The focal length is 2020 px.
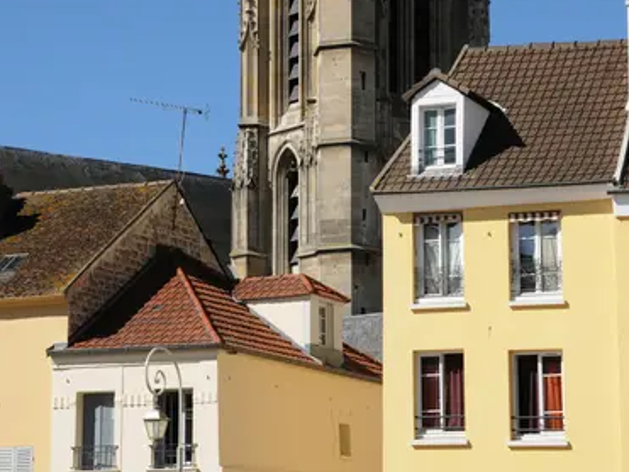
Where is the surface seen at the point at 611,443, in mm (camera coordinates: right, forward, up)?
(4794, 32699, -3356)

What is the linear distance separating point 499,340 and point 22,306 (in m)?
11.0

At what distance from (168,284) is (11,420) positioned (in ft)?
13.8

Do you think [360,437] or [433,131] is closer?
[433,131]

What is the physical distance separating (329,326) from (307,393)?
81.5 inches

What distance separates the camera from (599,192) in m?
33.5

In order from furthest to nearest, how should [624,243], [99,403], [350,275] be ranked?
[350,275] > [99,403] > [624,243]

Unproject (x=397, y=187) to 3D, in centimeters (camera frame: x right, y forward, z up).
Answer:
(143, 3480, 83)

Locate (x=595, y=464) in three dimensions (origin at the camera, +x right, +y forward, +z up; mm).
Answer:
(4556, 32757, -3692)

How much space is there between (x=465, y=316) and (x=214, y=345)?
5763 mm

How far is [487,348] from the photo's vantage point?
111 feet

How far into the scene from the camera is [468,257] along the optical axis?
34.3 metres

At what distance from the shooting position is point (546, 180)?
33769mm

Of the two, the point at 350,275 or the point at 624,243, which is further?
the point at 350,275

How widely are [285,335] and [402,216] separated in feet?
24.1

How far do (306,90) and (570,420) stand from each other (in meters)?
47.4

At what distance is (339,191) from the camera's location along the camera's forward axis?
7484cm

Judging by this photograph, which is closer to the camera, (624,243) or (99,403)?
(624,243)

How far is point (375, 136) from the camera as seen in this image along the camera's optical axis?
76.2 metres

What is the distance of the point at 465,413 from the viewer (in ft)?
111

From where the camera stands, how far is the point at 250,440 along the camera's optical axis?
38566mm

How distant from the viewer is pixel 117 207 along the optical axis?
1689 inches

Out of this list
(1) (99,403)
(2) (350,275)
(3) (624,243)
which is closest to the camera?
(3) (624,243)
